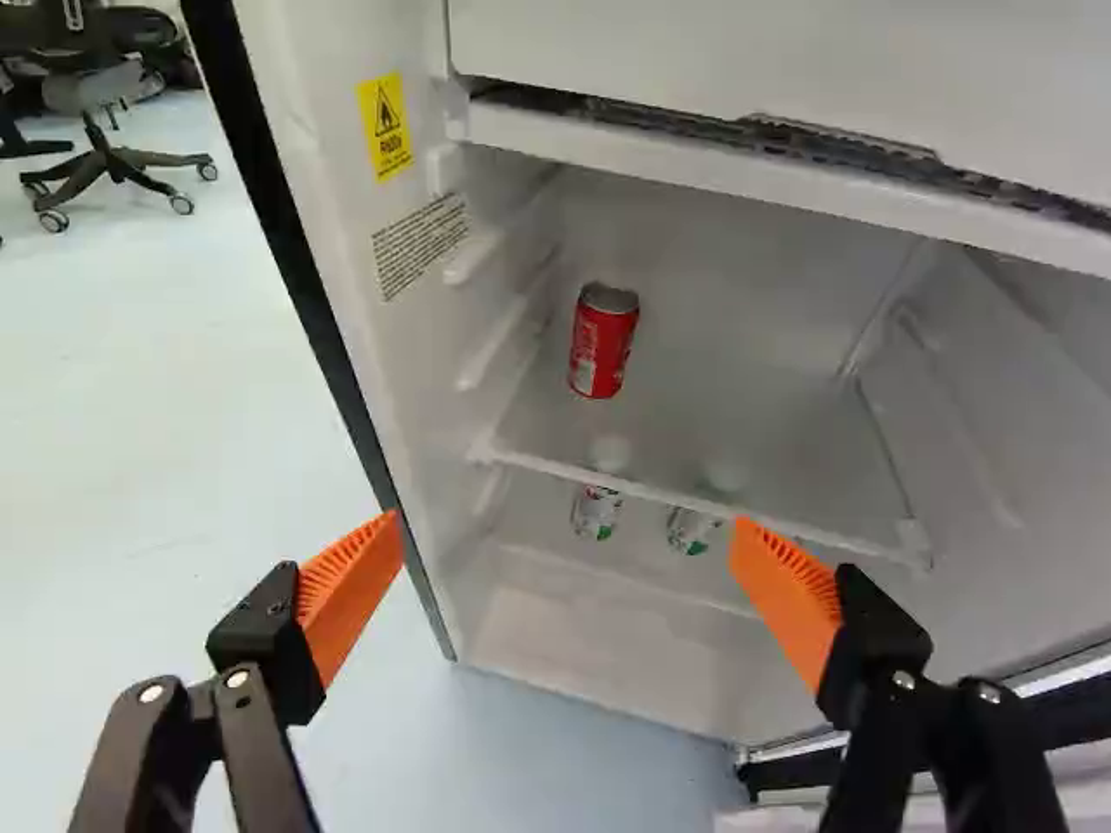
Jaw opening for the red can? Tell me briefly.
The red can measures 53 mm across.
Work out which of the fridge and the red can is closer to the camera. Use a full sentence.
Comparing the fridge with the red can, the nearer to the camera is the fridge.
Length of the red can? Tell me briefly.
Physically, the red can is about 107 mm in length.
